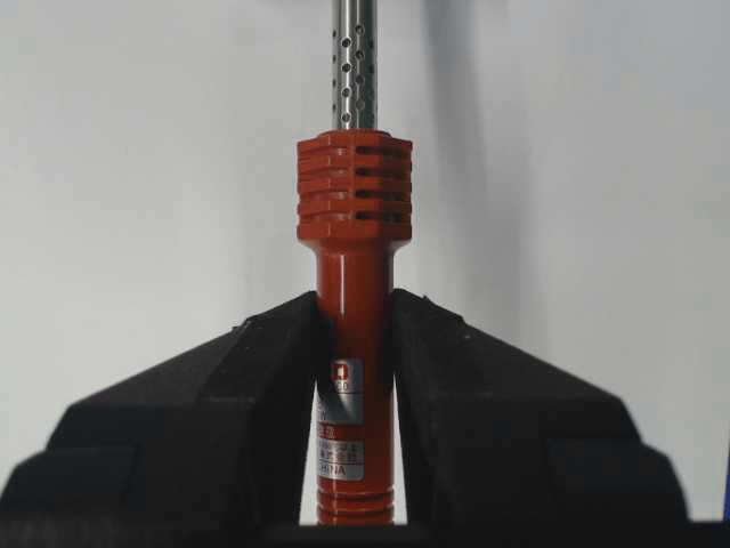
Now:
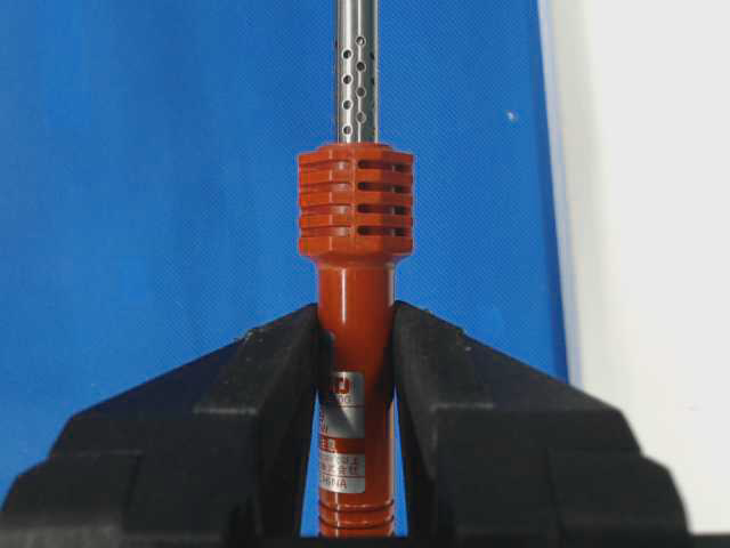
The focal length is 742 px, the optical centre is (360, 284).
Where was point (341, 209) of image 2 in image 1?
moved
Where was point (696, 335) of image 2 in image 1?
out of view
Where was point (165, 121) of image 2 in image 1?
out of view
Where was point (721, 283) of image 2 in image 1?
out of view
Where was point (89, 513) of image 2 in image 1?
on the gripper
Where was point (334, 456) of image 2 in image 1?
moved
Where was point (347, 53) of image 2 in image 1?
moved
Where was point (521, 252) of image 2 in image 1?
out of view
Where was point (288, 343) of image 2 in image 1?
on the gripper
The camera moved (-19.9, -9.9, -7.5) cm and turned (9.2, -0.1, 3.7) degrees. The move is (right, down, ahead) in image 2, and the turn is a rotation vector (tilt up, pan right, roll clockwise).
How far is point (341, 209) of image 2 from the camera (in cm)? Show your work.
Match in image 1: it moved, so can't triangulate
Depth by eye ≈ 14.9 cm
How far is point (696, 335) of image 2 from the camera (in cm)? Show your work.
Match in image 1: out of view, so can't triangulate
Depth by eye ≈ 27.9 cm
